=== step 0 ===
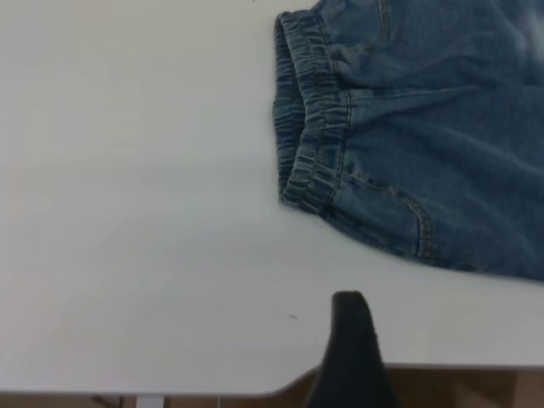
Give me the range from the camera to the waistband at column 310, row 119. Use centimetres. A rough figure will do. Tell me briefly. It's 44 centimetres away.
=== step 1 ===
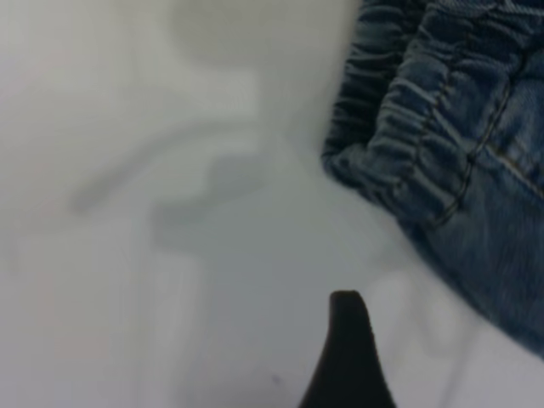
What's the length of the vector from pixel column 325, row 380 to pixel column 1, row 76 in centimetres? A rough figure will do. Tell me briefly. Best guess: 23 centimetres.
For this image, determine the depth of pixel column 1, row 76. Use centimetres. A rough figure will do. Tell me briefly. Close to 25 centimetres.
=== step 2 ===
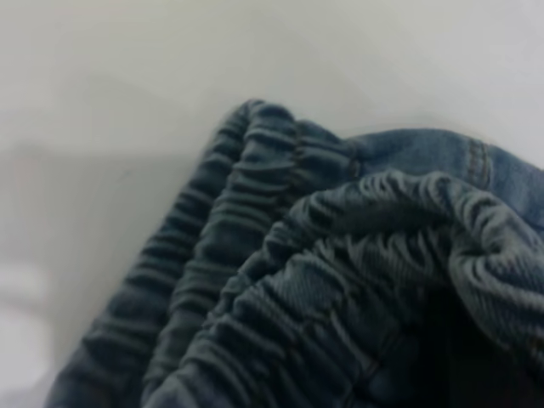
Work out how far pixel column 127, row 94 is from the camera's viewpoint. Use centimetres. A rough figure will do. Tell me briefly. Approximately 19 centimetres.
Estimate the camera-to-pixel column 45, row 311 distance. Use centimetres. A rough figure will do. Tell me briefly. Depth: 18 centimetres.
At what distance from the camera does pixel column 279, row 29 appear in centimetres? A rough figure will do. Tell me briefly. The depth is 20 centimetres.
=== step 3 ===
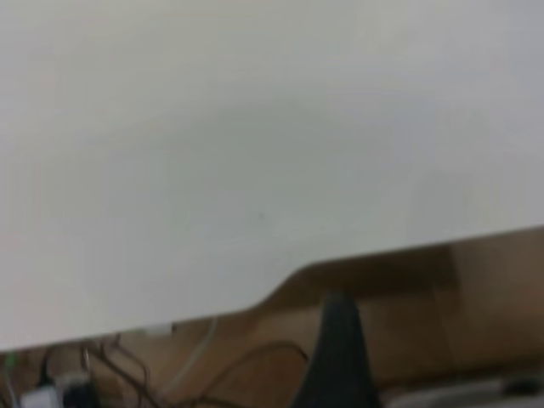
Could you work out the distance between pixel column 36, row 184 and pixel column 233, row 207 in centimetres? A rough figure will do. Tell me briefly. The distance is about 13 centimetres.
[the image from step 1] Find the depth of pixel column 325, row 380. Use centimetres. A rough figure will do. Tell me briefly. Approximately 9 centimetres.
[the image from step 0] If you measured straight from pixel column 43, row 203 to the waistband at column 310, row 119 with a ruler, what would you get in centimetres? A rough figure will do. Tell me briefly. approx 23 centimetres
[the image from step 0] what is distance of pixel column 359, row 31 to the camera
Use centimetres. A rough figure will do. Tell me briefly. 47 centimetres, roughly.
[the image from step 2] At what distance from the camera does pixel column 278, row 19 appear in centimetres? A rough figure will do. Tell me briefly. 20 centimetres or so.
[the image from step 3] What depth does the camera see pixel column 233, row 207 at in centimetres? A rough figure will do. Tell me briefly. Maybe 36 centimetres.
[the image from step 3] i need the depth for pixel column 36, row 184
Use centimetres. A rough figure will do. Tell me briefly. Somewhere near 36 centimetres.
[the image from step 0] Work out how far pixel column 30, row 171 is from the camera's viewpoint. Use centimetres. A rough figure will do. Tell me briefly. Around 44 centimetres.
